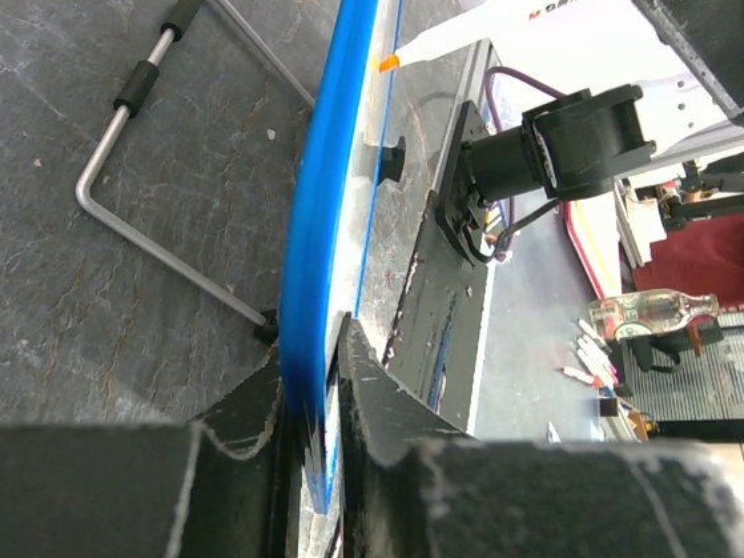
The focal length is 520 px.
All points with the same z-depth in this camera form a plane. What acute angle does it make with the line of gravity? 32°
